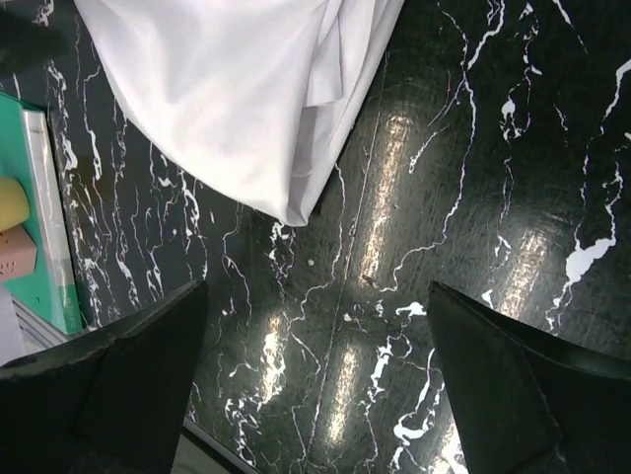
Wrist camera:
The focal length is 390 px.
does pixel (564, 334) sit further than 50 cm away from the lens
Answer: No
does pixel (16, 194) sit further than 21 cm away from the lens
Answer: Yes
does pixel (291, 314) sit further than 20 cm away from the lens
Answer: Yes
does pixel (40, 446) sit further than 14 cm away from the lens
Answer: No
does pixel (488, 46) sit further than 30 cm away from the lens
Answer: No
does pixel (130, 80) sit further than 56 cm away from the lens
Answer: No
